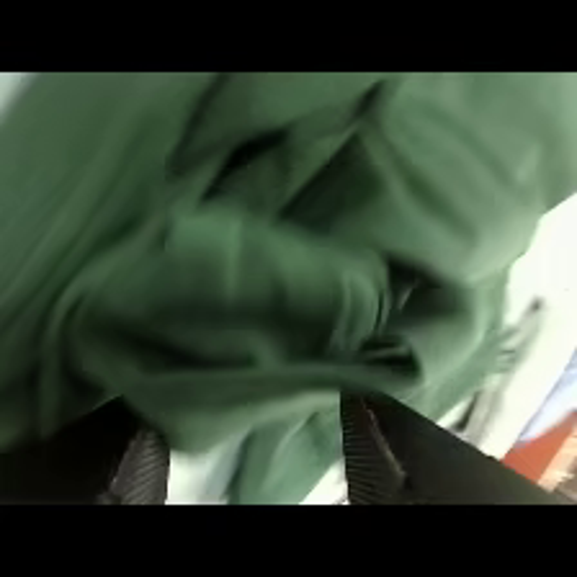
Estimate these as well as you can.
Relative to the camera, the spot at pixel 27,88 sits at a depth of 138 mm.
